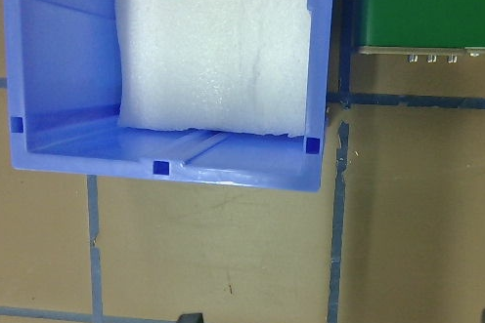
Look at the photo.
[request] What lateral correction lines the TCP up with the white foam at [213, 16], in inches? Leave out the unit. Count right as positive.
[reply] -3.5
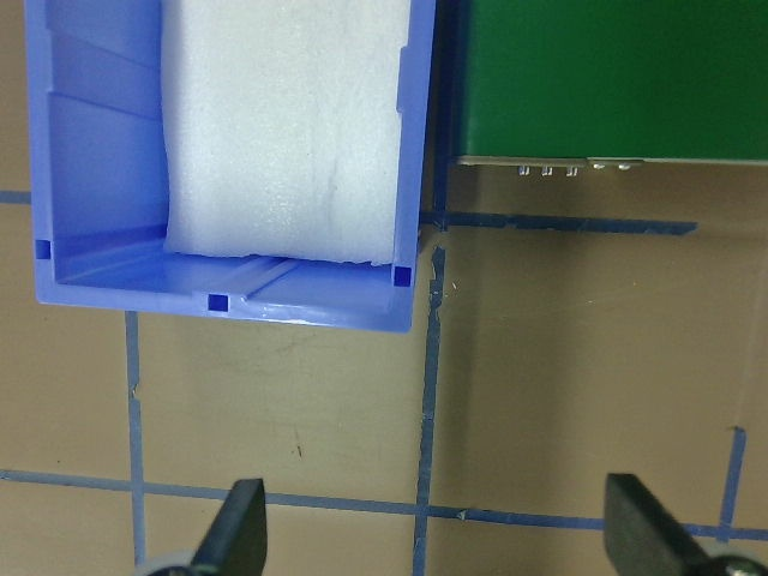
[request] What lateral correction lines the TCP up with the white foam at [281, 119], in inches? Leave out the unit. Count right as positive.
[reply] -3.4
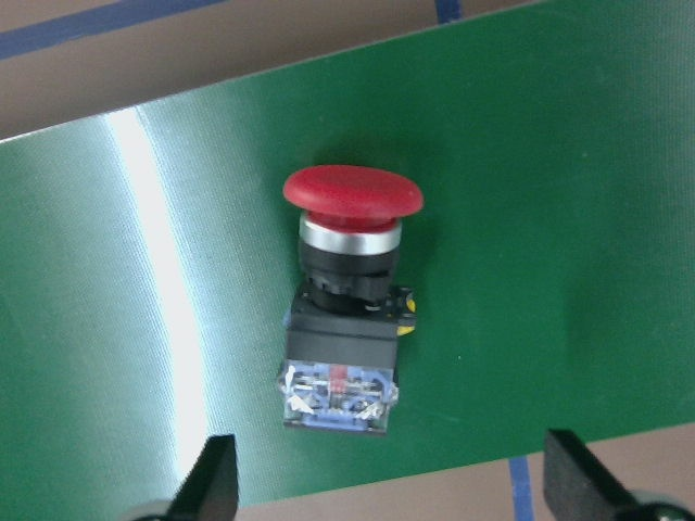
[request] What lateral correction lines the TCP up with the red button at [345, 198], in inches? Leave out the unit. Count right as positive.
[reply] -0.5
